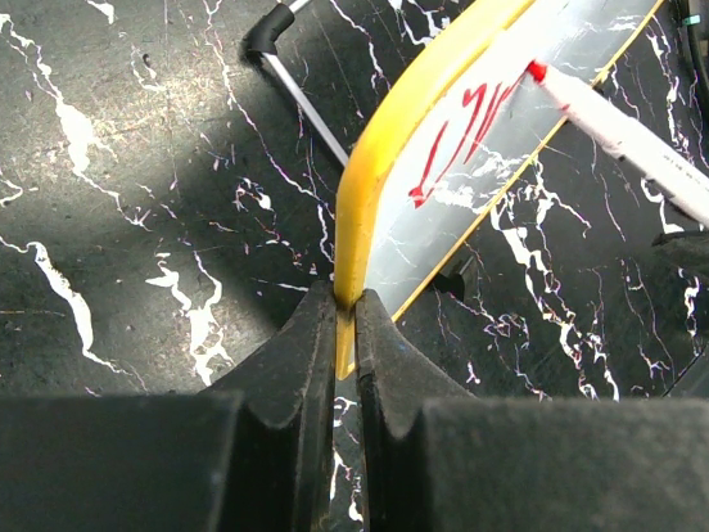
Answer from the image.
[request] Relative to the hand, does the marker @ (618,133) fall on the left or right?
[reply] Right
[request] Is the gripper lined up with the thin metal rod @ (297,94) to within 2 centimetres?
[reply] No
[request] Suppose you drive the end effector forward by 4 centimetres. Would you still come up short of the marker @ (618,133)?
[reply] No
[request] How far forward must the end effector still travel before its fingertips draw even with the thin metal rod @ (297,94)? A rough figure will do. Say it as you would aloud.
[reply] Fourteen centimetres
